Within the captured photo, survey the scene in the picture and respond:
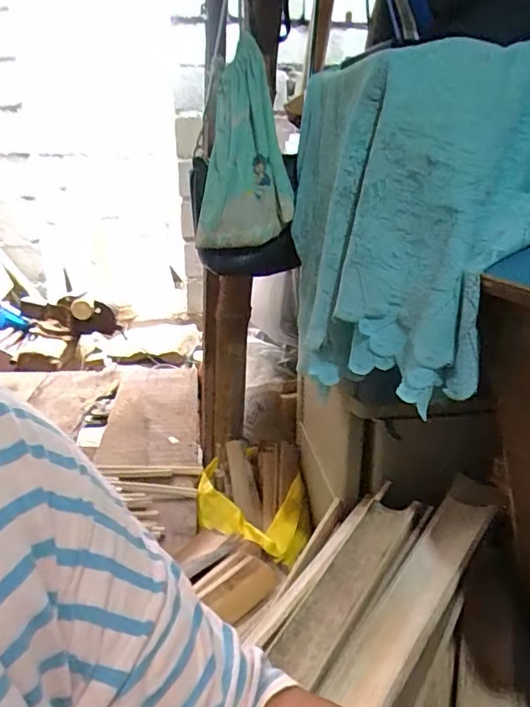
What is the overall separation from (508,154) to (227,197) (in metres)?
0.43

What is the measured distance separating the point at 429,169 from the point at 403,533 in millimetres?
449

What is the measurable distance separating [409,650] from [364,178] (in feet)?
1.74

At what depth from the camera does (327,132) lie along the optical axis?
776mm

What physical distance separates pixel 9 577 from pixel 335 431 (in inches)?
33.36

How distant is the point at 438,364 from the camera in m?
0.54

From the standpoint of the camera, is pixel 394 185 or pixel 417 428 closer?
pixel 394 185

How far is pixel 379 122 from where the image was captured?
23.29 inches

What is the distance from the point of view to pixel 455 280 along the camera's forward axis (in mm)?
521

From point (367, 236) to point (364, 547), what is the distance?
1.284 ft

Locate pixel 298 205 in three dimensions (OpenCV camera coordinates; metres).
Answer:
(0.055, -0.241, 0.854)

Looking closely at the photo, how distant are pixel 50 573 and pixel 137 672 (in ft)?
0.20

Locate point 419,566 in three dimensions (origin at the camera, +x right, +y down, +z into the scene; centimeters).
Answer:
(18.7, 25.9, 63.7)

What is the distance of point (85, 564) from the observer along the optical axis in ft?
0.76

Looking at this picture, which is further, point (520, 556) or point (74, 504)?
point (520, 556)

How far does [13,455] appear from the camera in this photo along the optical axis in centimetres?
22.1

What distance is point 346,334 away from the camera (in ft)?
2.12

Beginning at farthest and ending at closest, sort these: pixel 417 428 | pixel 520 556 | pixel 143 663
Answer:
pixel 417 428 → pixel 520 556 → pixel 143 663

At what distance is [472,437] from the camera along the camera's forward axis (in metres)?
0.73

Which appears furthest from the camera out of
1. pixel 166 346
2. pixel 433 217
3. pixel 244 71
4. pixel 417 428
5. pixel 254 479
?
pixel 166 346

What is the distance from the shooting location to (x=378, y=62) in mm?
627

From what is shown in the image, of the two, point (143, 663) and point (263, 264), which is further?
point (263, 264)

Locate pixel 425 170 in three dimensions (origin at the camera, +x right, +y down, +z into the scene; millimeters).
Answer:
(172, -197, 565)
